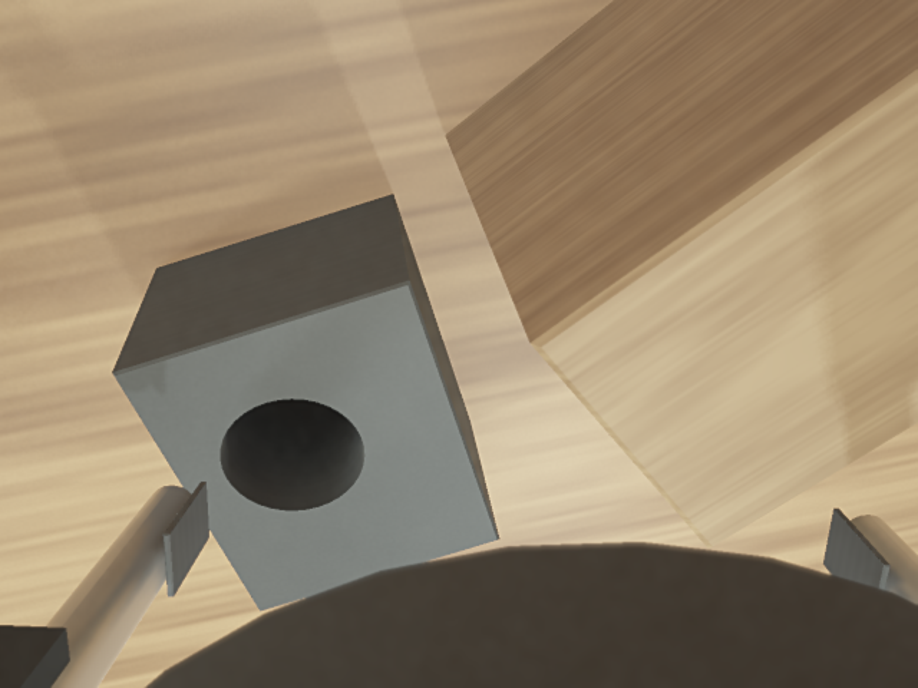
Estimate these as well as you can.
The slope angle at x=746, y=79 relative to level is 90 deg.
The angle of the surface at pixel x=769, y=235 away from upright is 90 deg.
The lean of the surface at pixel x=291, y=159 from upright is 90 deg.
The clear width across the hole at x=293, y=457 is 2.5 cm.
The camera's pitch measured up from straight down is 32 deg.
